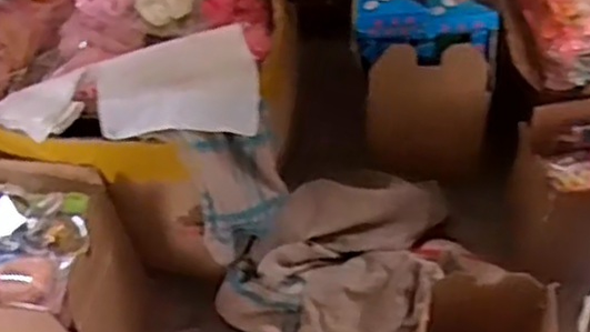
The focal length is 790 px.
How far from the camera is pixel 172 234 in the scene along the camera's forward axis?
81.1 centimetres

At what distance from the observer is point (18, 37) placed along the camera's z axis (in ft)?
2.69

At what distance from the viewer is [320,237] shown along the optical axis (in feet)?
2.76

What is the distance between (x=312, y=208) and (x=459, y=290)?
0.22 m

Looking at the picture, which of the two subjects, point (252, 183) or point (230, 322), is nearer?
point (252, 183)

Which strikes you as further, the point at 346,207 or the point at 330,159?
the point at 330,159

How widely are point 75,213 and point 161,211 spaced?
9.8cm

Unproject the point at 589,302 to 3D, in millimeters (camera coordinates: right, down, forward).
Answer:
(226, 105, 635)

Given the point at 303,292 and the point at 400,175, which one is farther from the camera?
the point at 400,175

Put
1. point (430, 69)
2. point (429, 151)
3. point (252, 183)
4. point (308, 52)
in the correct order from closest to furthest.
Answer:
1. point (252, 183)
2. point (430, 69)
3. point (429, 151)
4. point (308, 52)

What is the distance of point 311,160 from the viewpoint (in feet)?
3.65

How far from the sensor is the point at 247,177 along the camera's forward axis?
2.499 ft

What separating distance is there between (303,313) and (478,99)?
29.9cm

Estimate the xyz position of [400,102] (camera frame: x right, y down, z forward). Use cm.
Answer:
(11.5, -7.0, 87.4)

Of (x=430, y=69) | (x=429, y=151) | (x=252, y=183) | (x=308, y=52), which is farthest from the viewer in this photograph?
(x=308, y=52)

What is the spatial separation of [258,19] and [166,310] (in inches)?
13.15

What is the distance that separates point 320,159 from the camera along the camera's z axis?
111.1cm

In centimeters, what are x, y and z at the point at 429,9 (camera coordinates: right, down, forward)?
(13.7, -16.1, 81.3)

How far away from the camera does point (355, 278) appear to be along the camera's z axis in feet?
2.76

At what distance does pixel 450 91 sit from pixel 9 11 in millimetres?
485

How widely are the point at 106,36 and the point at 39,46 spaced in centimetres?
7.6

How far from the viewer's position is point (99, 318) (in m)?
0.74

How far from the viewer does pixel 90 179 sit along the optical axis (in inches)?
28.71
